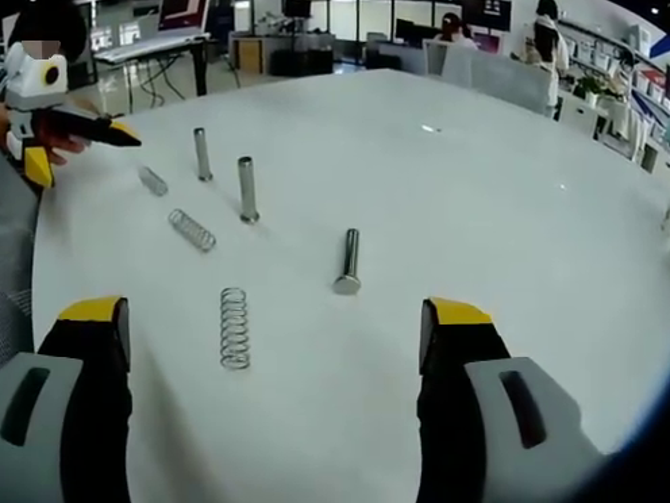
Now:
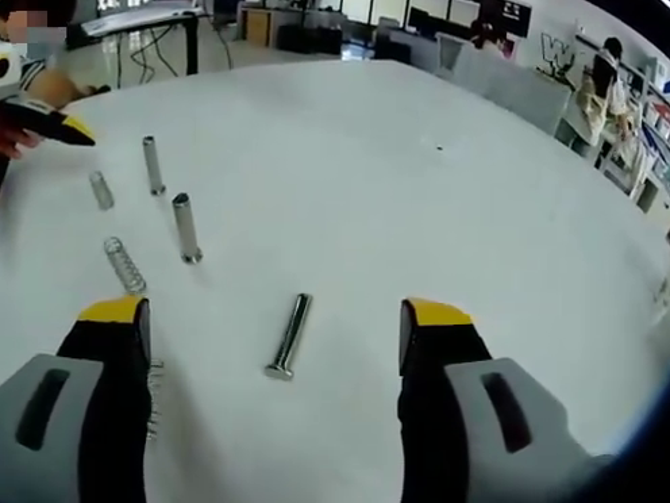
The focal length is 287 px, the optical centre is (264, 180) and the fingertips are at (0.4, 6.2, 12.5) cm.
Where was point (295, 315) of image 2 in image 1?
[351, 242]
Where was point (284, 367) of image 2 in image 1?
[352, 276]
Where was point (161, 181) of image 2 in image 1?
[209, 170]
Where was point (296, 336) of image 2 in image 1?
[355, 255]
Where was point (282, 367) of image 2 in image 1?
[351, 276]
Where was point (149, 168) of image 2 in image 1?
[198, 156]
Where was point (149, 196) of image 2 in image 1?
[198, 182]
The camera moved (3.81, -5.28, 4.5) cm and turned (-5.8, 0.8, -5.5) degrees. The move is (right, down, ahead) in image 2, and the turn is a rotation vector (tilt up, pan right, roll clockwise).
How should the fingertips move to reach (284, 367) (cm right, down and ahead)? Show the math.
Same point in image 1: (352, 276)
Lens distortion: too large to triangulate
Depth by eye: about 13.5 cm
Right of the camera: about 1.1 cm
Down from the camera: about 10.4 cm
From the fingertips = (right, down, depth) - fingertips = (1.1, 10.4, 13.5) - (0.4, 6.2, 12.5) = (0.7, 4.2, 1.0) cm
Is that point where the fingertips would close? no
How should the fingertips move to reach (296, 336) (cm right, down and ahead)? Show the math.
Same point in image 1: (355, 255)
Lens distortion: too large to triangulate
Depth by eye: about 15.5 cm
Right of the camera: about 1.9 cm
Down from the camera: about 9.4 cm
From the fingertips = (right, down, depth) - fingertips = (1.9, 9.4, 15.5) - (0.4, 6.2, 12.5) = (1.5, 3.2, 3.0) cm
Is that point where the fingertips would close? no
